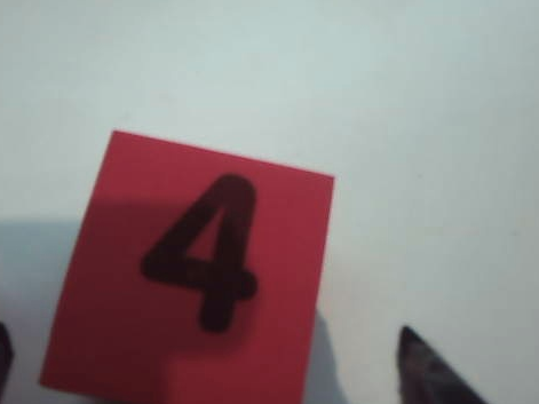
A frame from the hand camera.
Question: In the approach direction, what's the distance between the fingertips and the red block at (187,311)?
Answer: 0.6cm

